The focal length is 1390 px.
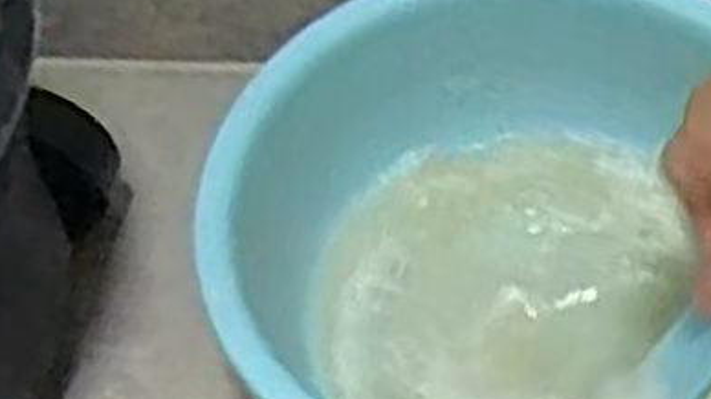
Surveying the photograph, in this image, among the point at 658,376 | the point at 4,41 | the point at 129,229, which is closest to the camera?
the point at 4,41

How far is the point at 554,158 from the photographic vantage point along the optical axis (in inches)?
27.85

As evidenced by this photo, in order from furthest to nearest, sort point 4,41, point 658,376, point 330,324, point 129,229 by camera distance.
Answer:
point 129,229, point 330,324, point 658,376, point 4,41

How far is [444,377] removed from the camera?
0.65m

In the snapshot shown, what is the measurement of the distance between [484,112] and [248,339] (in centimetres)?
20.3

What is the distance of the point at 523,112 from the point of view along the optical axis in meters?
0.70

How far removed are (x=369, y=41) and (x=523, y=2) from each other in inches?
2.95

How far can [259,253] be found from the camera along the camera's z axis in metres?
0.63

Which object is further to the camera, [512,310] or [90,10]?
[90,10]

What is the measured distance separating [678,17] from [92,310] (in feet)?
1.07

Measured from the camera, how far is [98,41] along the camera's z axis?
0.77 metres

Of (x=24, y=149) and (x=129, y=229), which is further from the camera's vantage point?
(x=129, y=229)

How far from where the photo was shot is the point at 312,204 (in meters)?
0.67

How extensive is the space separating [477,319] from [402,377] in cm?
5.1

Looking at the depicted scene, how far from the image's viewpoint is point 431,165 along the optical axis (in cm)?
70.9

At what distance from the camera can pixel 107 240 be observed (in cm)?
72.9

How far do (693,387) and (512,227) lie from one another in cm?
14.5

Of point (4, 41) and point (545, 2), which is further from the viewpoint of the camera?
point (545, 2)

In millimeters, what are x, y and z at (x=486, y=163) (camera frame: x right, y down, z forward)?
(68, -18, 713)

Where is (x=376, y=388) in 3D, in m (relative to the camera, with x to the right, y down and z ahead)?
(0.010, 0.089, 0.646)

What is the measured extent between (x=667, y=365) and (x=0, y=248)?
299 mm

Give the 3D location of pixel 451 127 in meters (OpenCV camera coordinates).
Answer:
(0.049, -0.037, 0.707)

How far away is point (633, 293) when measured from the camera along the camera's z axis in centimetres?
67.1
